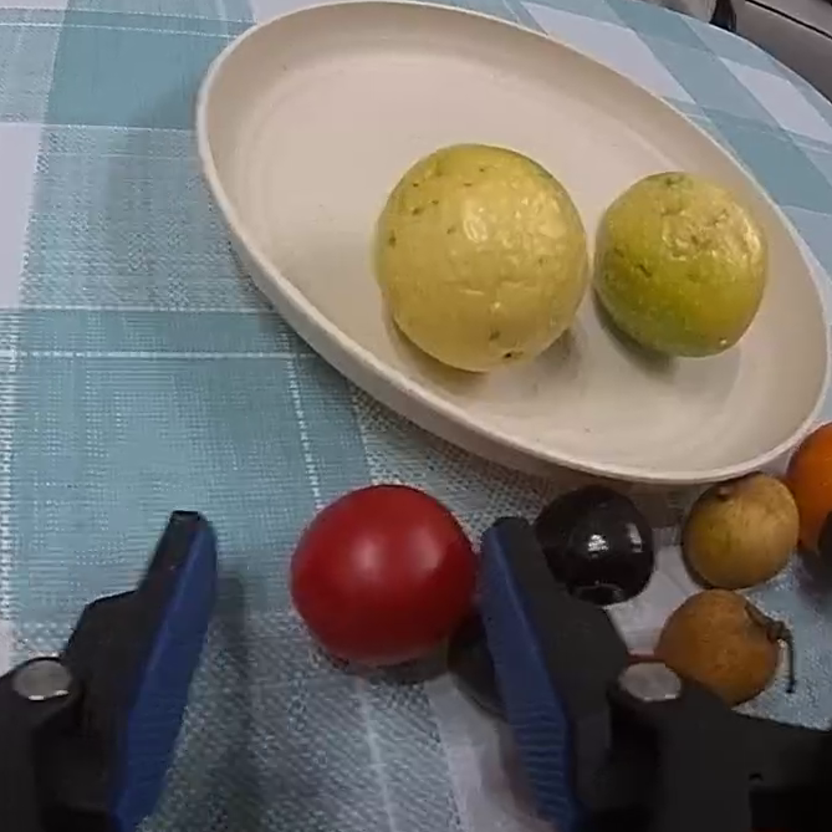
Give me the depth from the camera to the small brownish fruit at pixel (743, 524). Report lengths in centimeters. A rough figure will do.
It's 15 centimeters away.

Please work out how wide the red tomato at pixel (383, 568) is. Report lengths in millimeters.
It's about 30 millimeters across.

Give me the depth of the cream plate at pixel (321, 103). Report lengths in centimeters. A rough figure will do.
Depth: 23 centimeters.

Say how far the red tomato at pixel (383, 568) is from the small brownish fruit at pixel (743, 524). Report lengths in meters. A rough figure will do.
My estimate is 0.09 meters.

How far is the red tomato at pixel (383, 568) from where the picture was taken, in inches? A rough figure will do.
The camera is 5 inches from the red tomato at pixel (383, 568).

